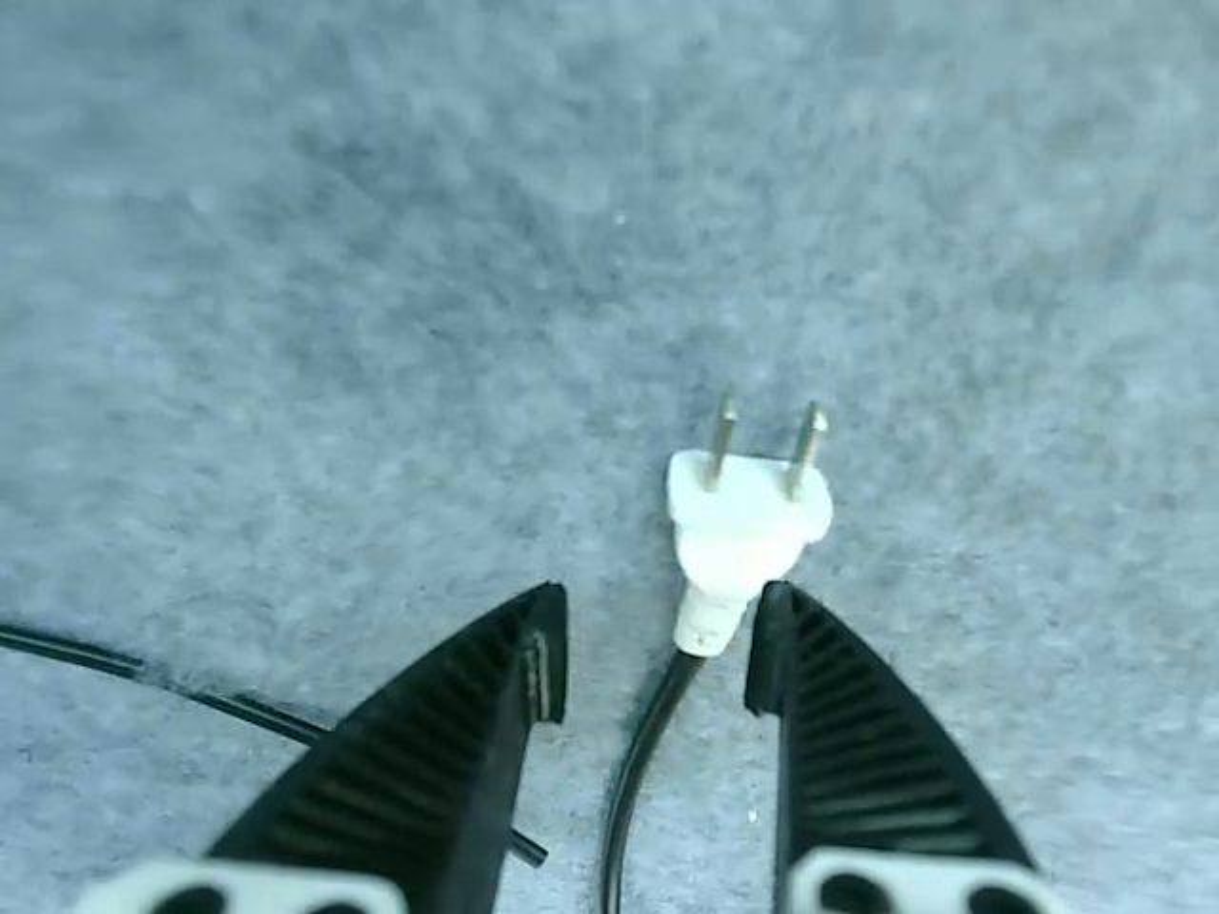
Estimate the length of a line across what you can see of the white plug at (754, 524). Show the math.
Physical span ~ 2.4 cm
Edges: (675, 529), (831, 521)
Apparent span = sqrt((831 - 675)**2 + (529 - 521)**2) = 156 px
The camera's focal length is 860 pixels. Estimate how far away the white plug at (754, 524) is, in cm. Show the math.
Distance from the camera = focal length * physical span / apparent span = 860 * 2.4 / 156 = 13.2 cm
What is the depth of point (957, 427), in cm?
12.6
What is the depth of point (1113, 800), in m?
0.174
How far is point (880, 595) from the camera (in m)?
0.145
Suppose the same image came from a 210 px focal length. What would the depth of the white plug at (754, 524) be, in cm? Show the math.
Distance from the camera = focal length * physical span / apparent span = 210 * 2.4 / 156 = 3.2 cm
